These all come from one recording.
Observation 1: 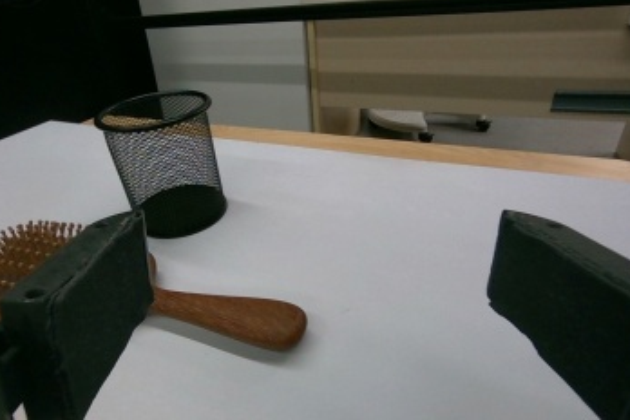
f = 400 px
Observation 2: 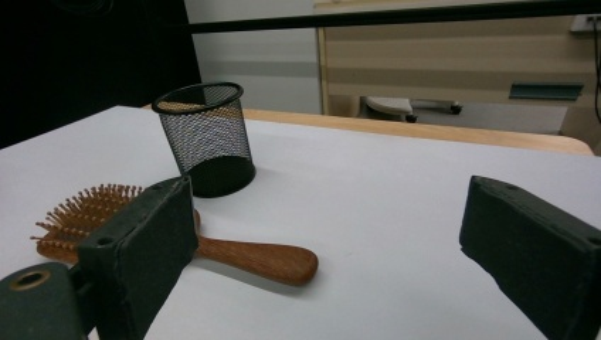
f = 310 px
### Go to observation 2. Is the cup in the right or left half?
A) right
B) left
B) left

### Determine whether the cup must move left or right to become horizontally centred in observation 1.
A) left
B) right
B) right

